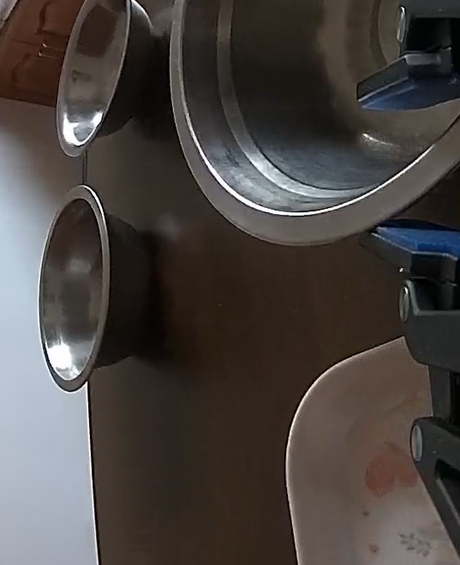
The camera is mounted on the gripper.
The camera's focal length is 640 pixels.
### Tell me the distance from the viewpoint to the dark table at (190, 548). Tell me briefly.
The dark table at (190, 548) sits about 34.1 cm away.

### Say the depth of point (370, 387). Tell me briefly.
Looks like 21.3 cm.

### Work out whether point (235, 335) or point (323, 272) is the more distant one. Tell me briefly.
Farther: point (235, 335)

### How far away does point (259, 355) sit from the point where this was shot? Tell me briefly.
I'd estimate 29.8 cm.

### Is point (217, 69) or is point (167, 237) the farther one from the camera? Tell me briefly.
Point (167, 237).

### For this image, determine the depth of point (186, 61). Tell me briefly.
21.2 cm, roughly.

